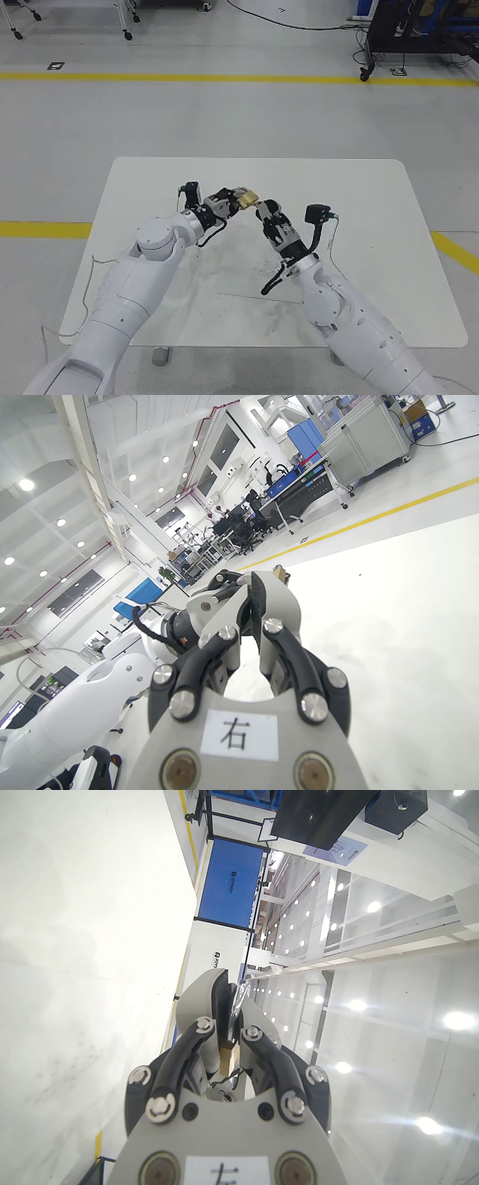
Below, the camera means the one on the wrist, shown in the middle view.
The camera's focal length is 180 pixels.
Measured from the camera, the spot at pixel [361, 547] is 1.3 ft away.
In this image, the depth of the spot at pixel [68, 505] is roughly 11.6 ft.
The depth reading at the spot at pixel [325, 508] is 9.7 ft.
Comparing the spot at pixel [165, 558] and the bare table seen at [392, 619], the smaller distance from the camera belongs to the bare table seen at [392, 619].
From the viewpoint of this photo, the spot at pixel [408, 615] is 0.8 ft away.
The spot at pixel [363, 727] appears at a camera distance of 0.6 ft.
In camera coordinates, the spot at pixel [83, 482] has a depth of 11.0 ft.
